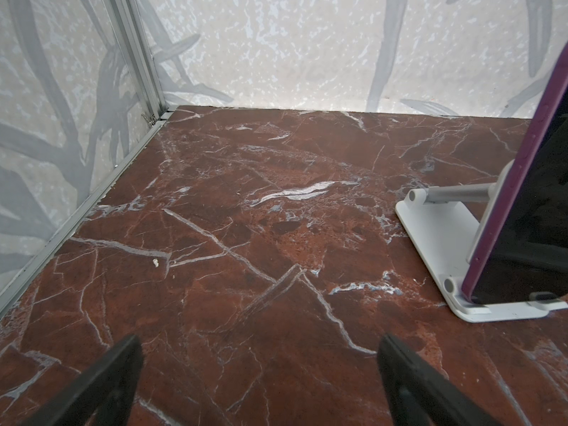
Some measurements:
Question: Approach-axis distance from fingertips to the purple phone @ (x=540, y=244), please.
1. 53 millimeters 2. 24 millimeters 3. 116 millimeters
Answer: 1. 53 millimeters

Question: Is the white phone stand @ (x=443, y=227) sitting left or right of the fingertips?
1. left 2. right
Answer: 2. right

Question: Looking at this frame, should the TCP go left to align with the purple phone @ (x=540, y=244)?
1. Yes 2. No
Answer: 2. No

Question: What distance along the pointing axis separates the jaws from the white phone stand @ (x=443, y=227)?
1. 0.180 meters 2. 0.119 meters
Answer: 2. 0.119 meters

